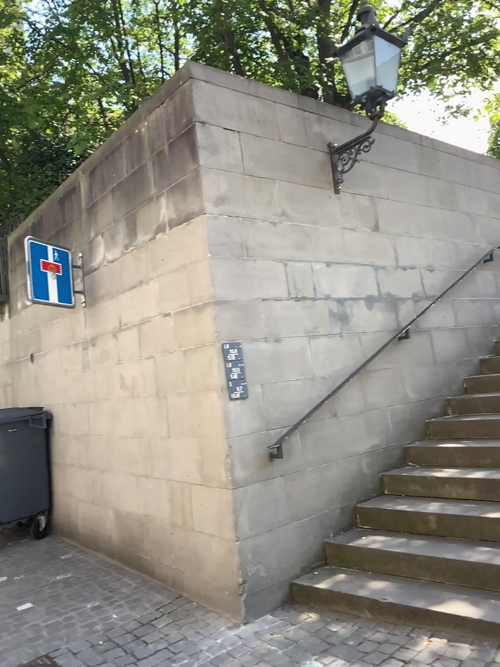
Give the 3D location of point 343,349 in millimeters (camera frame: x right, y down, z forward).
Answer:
(691, 131, 4137)

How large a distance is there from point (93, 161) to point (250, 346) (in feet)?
8.10

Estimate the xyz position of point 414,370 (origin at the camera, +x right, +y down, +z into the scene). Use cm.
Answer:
(136, 32, 462)

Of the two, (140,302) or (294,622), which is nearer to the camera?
(294,622)

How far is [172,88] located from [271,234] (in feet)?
3.84

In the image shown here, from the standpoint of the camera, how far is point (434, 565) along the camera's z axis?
3.09 metres

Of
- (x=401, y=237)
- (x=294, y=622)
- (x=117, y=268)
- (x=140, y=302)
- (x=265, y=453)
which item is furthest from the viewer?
(x=401, y=237)

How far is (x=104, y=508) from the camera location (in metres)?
4.71

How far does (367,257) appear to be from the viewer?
450 cm

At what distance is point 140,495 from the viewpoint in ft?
13.7

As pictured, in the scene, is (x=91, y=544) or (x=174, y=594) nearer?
(x=174, y=594)

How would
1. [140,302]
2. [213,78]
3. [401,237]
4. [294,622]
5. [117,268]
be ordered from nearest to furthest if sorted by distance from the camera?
[294,622]
[213,78]
[140,302]
[117,268]
[401,237]

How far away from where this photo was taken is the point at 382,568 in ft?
10.7

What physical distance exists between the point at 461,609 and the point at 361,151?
3451 mm

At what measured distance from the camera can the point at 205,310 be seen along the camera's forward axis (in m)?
3.51

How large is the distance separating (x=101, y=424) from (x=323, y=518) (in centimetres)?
208

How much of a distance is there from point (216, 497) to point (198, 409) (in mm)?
559

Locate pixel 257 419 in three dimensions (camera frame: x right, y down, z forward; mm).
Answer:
(43, 557, 3523)

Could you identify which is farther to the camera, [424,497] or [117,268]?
[117,268]

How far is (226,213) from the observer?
3.64 m

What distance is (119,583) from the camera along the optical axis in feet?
13.2

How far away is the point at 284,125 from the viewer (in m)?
4.12

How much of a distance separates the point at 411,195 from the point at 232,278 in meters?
2.29
